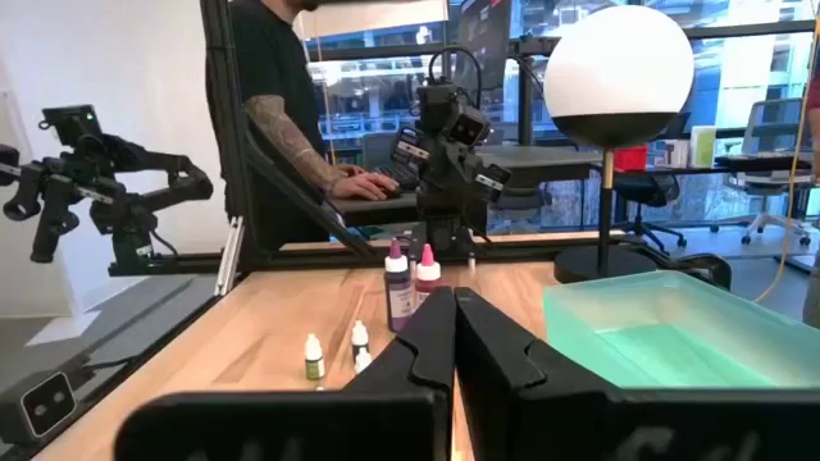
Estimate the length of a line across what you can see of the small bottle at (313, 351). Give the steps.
Real size ≈ 4.7 cm
Edges: (311, 333), (316, 379)
Apparent size = sqrt((316 - 311)^2 + (379 - 333)^2) = 46 px
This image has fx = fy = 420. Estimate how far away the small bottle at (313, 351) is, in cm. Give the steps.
Distance from the camera = focal length * real size / apparent size = 420 * 4.7 / 46 = 42.9 cm
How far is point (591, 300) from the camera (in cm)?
49.5
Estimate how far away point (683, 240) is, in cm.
333.6
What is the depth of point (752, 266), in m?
2.780
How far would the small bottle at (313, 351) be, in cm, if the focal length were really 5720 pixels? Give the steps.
Distance from the camera = focal length * real size / apparent size = 5720 * 4.7 / 46 = 584.4 cm
